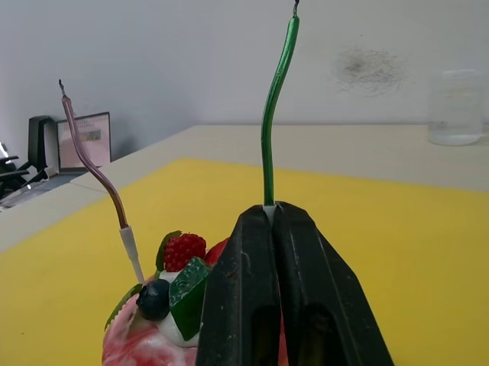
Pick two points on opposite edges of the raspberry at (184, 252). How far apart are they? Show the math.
Physical size: about 1.7 cm
Endpoints: (164, 252), (205, 252)
Apparent size = 205 - 164 = 41 px
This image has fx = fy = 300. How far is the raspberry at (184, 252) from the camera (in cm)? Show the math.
Distance from the camera = focal length * physical size / apparent size = 300 * 1.7 / 41 = 12.4 cm
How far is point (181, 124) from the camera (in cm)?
90.2
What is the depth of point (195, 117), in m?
0.854
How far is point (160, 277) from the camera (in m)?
0.121
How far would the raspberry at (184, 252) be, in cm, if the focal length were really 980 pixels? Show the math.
Distance from the camera = focal length * physical size / apparent size = 980 * 1.7 / 41 = 40.6 cm
